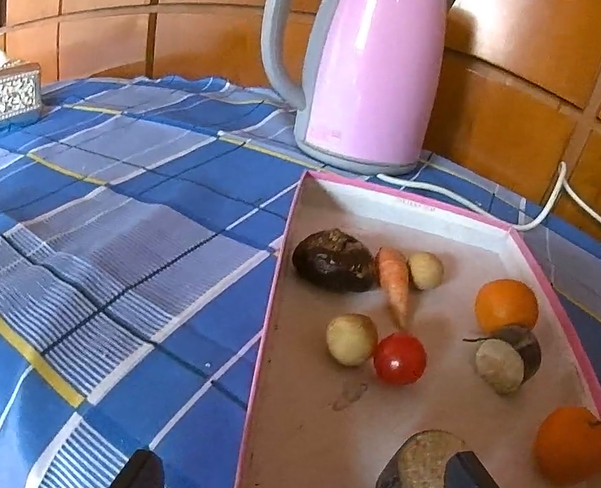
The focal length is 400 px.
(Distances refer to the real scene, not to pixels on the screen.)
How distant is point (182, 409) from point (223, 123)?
0.415m

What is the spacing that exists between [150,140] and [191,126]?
64 mm

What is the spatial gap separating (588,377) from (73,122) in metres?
0.633

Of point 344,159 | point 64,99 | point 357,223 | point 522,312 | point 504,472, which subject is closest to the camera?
point 504,472

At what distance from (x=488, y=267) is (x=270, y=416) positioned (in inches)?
8.92

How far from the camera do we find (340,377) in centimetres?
18.5

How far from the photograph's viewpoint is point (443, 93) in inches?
20.58

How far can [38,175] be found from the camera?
1.126 feet

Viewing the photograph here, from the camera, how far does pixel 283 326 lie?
0.208 m

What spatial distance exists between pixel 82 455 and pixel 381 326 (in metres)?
0.170

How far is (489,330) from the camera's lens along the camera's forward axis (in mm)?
220

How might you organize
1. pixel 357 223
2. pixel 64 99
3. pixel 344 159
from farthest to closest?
pixel 64 99
pixel 344 159
pixel 357 223

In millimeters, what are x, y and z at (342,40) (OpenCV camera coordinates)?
(40, -207, 362)

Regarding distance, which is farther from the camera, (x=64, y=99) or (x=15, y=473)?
(x=64, y=99)

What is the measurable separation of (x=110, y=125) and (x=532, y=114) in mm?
558

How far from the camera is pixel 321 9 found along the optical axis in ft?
1.191

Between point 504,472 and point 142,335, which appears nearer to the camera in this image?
point 504,472

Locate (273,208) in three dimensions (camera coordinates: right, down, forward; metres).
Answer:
(-0.022, -0.029, 0.324)

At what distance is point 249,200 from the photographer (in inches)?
13.01

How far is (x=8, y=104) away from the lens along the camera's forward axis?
45.2 centimetres

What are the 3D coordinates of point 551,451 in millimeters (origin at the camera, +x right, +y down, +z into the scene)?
(120, 90, 142)

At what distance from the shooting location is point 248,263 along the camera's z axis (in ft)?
0.835

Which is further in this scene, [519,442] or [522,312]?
[522,312]
